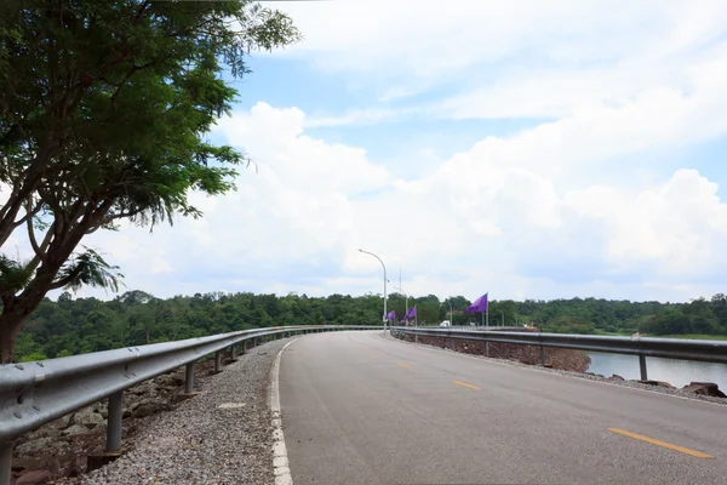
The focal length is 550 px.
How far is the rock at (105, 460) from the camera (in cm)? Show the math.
Edges: (86, 464), (121, 453)
Physical size ≈ 37.5 cm
Size in the image = √((121 - 86)² + (464 - 453)²) = 37 px
Depth = focal length · physical size / size in the image = 550 · 37.5 / 37 = 557.4 cm
